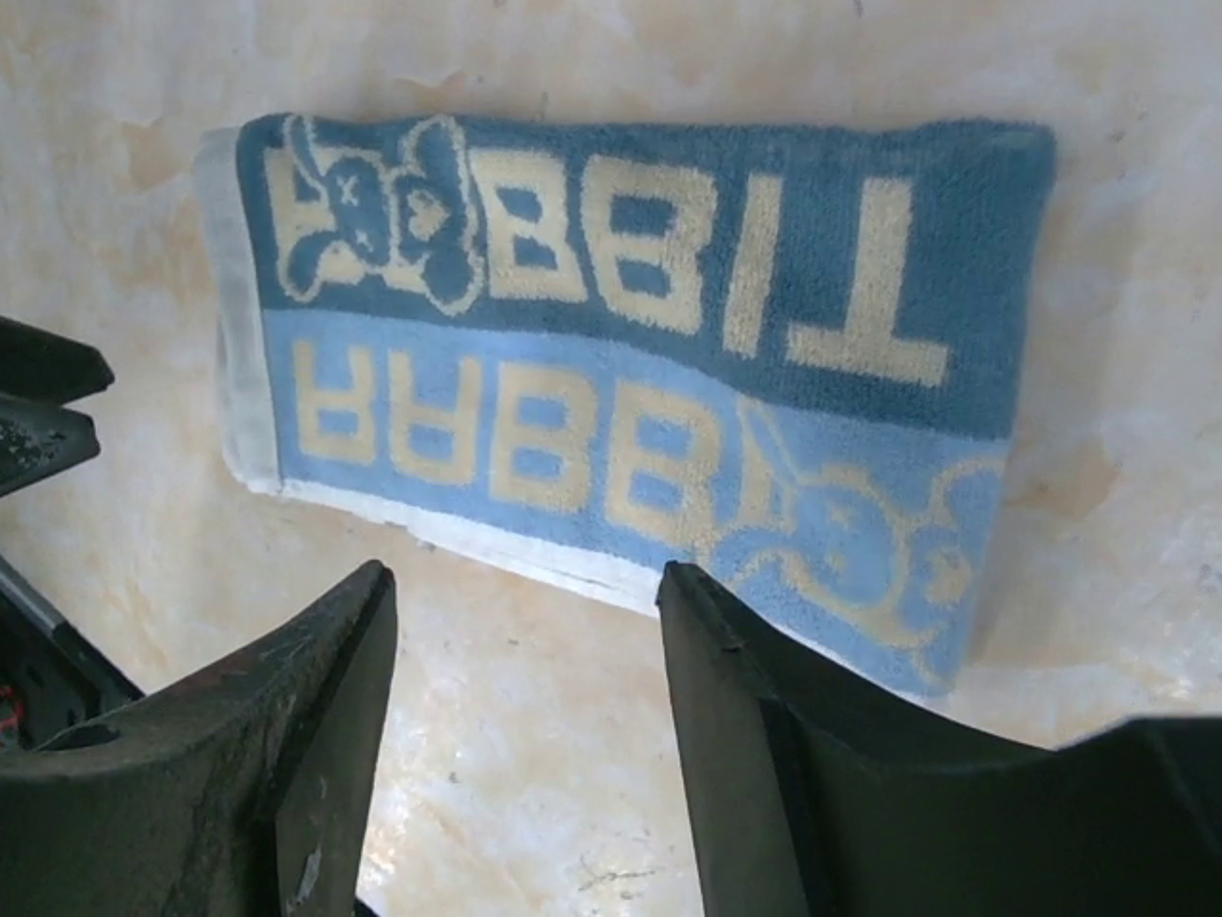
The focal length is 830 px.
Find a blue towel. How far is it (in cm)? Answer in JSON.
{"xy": [613, 348], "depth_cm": 22.3}
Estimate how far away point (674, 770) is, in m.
0.259
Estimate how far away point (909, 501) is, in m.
0.188
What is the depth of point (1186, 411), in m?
0.179
